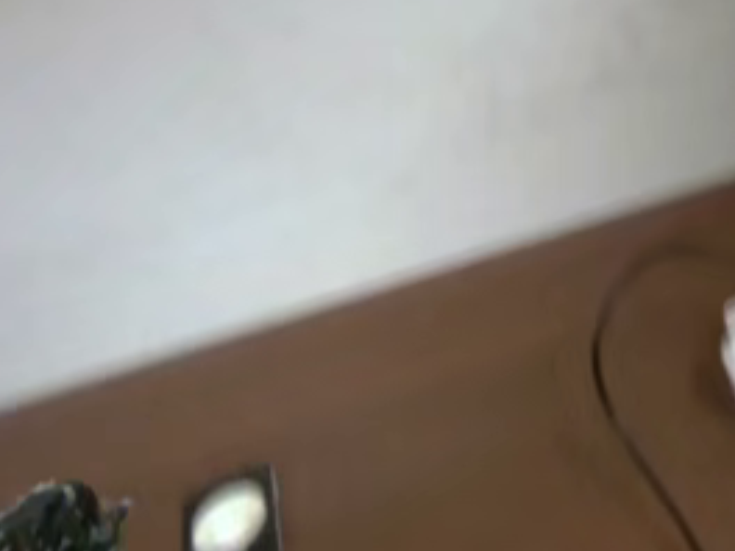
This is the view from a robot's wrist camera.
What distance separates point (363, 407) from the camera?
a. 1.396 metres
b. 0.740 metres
b
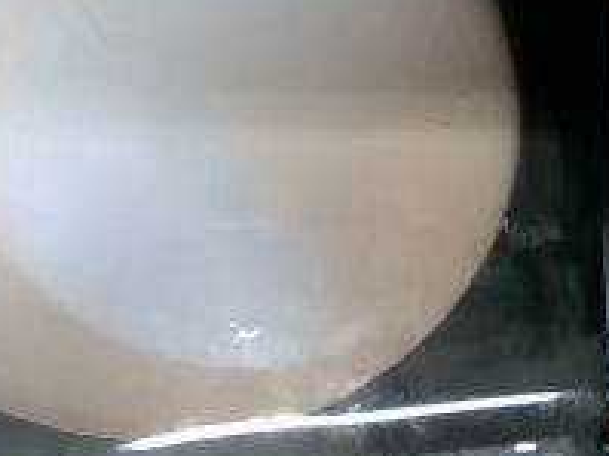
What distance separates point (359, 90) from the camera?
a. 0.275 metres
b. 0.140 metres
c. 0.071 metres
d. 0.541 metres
c
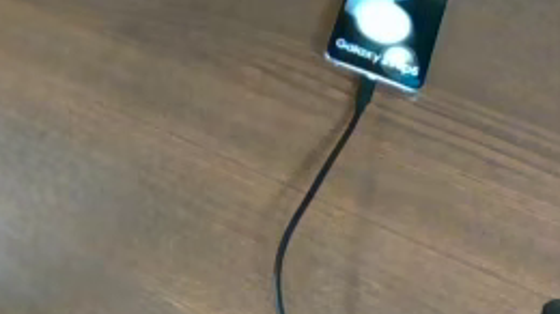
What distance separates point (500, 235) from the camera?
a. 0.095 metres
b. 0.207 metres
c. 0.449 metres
c
